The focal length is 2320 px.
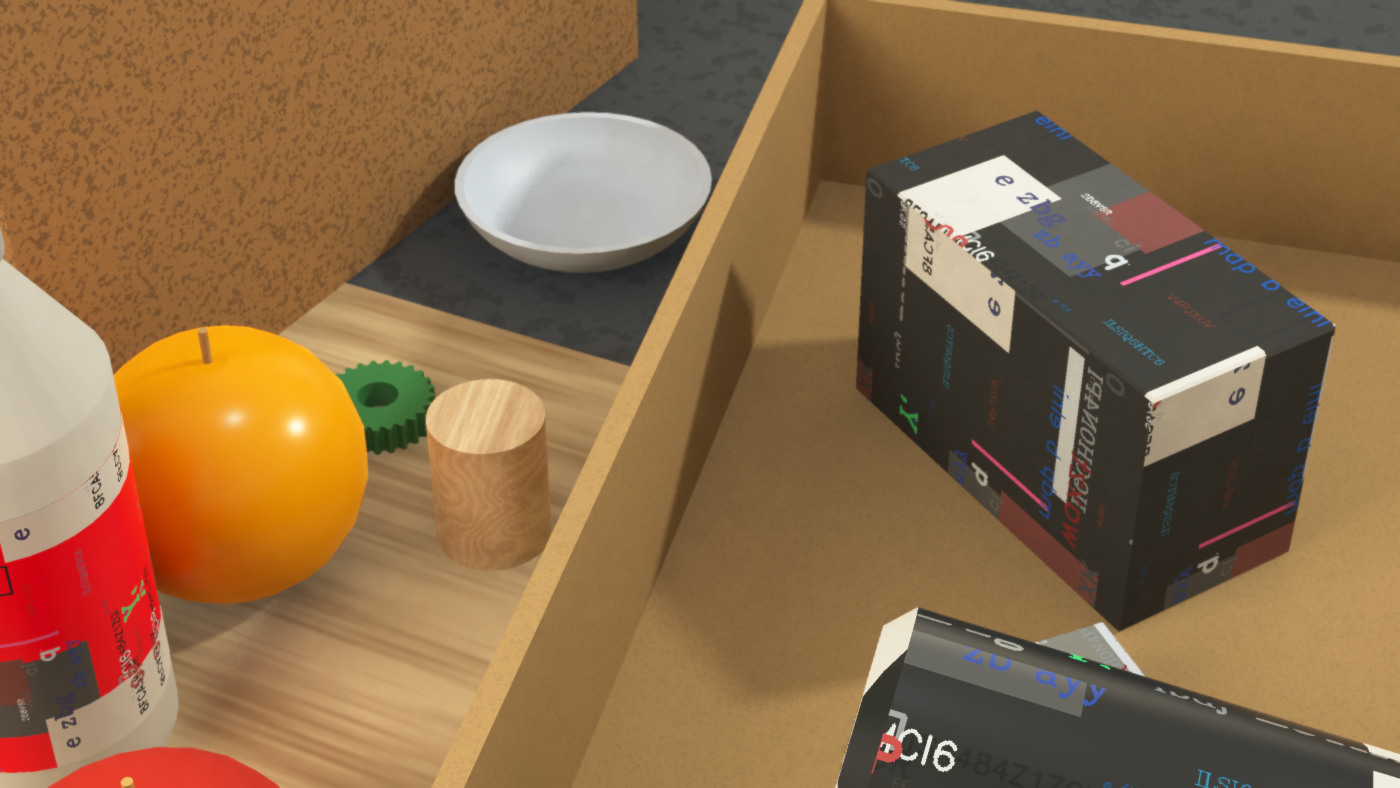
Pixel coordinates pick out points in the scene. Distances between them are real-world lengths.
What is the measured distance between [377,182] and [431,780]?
9.44 inches

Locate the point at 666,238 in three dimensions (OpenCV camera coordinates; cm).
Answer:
(-1.1, -5.0, 74.9)

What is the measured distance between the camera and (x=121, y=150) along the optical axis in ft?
2.124

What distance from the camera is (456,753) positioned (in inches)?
19.59

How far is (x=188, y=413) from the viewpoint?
60.0cm

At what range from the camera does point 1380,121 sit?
735mm

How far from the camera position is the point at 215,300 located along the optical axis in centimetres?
70.6

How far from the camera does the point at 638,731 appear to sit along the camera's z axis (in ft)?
1.969

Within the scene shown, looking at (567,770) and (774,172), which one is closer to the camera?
(567,770)

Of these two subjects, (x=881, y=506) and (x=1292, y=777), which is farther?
(x=881, y=506)

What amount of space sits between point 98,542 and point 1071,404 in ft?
0.821

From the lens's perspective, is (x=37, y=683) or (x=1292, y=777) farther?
(x=37, y=683)

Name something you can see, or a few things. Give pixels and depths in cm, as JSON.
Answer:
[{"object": "box", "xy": [1088, 364], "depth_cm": 59.7}, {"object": "cylinder", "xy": [489, 474], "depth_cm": 63.1}]

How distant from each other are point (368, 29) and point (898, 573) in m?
0.242

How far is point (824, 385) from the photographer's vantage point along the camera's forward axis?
2.341ft

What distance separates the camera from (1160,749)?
46.9 centimetres

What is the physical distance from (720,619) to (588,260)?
0.157 meters

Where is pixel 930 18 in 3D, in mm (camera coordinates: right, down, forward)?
(75, -122, 754)
